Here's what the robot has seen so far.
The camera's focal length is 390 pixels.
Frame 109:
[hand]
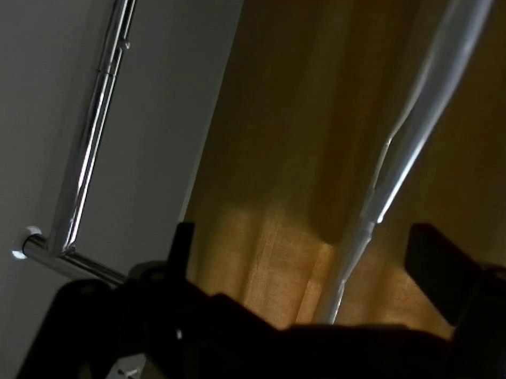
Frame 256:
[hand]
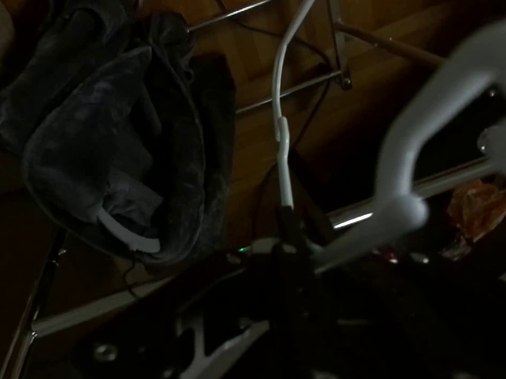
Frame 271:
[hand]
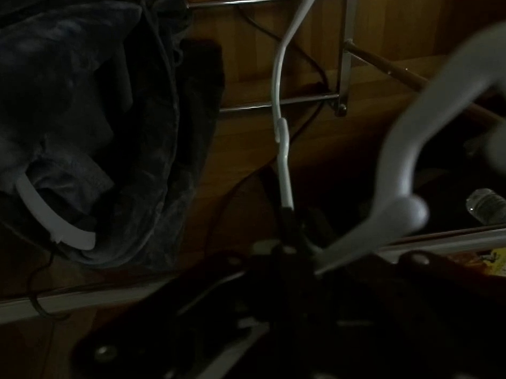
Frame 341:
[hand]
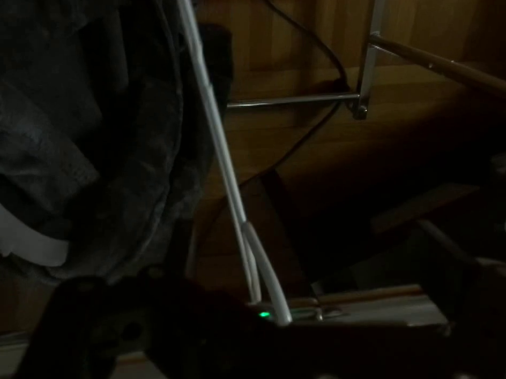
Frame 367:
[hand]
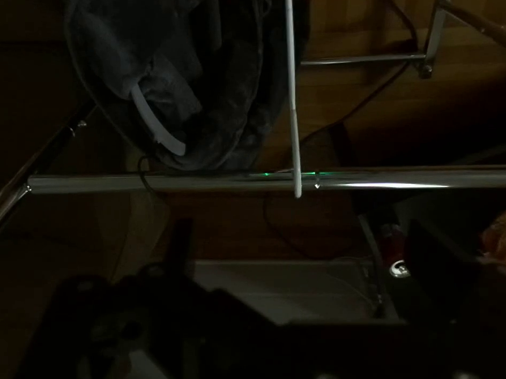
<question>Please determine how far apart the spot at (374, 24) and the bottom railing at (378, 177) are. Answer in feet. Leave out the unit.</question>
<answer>2.8</answer>
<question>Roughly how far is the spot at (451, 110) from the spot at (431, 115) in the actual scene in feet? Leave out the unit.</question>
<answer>0.2</answer>
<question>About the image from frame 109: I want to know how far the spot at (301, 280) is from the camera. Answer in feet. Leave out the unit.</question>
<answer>3.6</answer>
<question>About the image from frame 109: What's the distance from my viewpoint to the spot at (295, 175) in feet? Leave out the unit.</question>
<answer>3.5</answer>
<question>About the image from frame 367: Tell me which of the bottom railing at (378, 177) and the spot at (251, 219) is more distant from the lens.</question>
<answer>spot at (251, 219)</answer>
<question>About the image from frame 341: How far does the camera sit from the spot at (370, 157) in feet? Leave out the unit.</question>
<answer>3.7</answer>
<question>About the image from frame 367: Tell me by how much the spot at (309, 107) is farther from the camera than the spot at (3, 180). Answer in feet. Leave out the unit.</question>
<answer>1.2</answer>
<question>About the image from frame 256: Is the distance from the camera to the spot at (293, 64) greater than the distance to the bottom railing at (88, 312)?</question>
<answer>Yes</answer>
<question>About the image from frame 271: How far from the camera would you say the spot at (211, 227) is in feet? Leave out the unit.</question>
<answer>4.4</answer>
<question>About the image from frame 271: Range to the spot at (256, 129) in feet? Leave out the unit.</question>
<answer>3.8</answer>
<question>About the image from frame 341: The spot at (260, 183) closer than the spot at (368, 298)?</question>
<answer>No</answer>
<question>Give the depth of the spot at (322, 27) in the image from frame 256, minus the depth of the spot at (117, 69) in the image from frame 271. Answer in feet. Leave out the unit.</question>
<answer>1.4</answer>
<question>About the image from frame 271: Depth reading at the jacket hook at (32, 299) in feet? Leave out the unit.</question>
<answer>1.0</answer>
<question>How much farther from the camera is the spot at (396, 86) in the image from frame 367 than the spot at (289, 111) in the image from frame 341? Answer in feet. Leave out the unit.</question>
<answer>0.5</answer>
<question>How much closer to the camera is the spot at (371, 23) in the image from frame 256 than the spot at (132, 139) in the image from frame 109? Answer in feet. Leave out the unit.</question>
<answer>0.9</answer>
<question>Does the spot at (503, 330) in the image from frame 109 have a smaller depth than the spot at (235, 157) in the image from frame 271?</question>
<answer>Yes</answer>
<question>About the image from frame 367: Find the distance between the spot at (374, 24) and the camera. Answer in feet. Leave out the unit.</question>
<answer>3.6</answer>
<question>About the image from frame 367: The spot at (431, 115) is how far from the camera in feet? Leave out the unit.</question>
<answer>4.0</answer>
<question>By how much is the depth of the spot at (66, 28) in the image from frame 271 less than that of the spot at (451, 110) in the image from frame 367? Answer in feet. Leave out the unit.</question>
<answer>2.5</answer>
